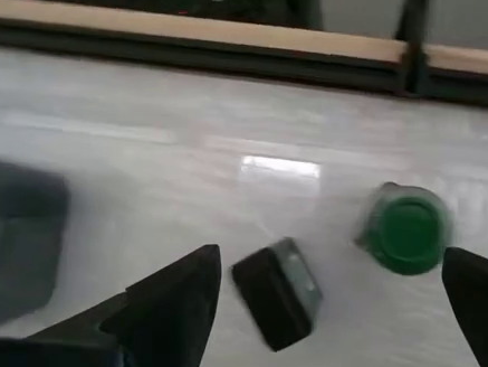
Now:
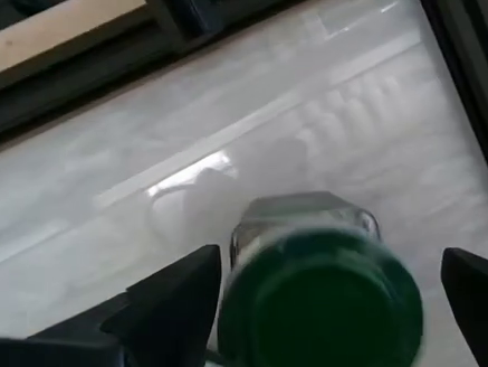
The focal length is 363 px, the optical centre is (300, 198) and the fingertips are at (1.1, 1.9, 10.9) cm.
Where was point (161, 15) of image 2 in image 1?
[401, 71]
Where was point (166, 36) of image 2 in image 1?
[395, 82]
